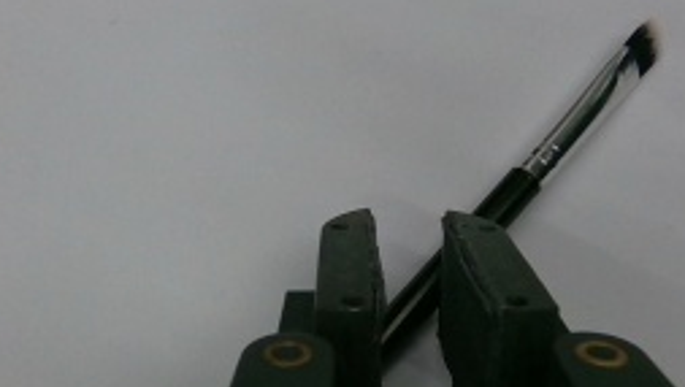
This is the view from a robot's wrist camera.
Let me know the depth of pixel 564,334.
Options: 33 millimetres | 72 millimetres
72 millimetres
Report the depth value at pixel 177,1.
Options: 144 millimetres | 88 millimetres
144 millimetres
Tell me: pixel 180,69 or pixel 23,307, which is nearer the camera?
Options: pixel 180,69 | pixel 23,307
pixel 23,307
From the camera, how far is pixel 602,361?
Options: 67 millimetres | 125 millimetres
67 millimetres
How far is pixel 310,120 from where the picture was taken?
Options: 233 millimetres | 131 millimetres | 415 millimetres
131 millimetres
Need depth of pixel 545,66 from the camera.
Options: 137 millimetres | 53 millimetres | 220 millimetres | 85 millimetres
137 millimetres
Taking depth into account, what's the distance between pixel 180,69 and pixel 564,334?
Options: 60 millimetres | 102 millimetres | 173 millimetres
102 millimetres
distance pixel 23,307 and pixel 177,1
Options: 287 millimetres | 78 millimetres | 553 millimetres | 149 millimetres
78 millimetres
